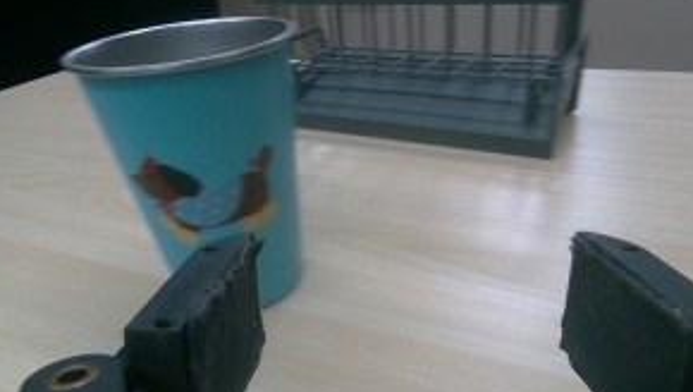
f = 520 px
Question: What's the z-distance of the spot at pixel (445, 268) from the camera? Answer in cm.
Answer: Around 25.3 cm

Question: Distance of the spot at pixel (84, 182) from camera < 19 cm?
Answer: Nope

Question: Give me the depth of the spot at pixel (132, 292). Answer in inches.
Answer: Around 10.3 in

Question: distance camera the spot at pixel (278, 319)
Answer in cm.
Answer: Around 23.3 cm

